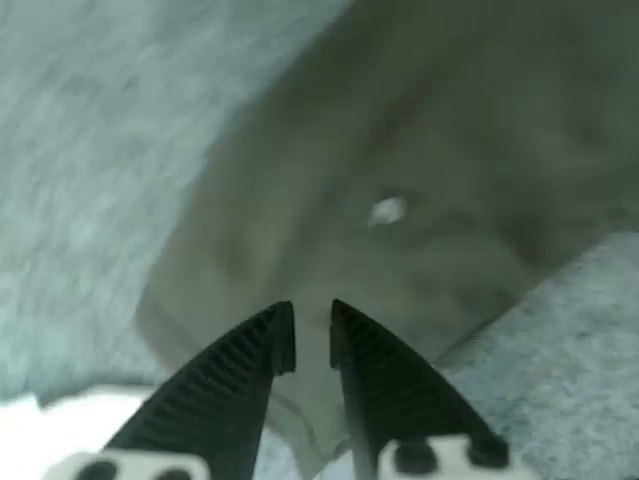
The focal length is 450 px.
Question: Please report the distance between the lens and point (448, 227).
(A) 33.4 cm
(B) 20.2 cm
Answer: B

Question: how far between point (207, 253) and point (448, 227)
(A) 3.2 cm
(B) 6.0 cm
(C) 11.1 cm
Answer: C

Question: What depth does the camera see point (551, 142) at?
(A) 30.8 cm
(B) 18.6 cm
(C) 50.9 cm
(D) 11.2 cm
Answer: B

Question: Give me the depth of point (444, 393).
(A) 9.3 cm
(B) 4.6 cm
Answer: A

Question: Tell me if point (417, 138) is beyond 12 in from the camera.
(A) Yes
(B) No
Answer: B

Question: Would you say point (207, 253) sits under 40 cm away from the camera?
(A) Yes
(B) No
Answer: A

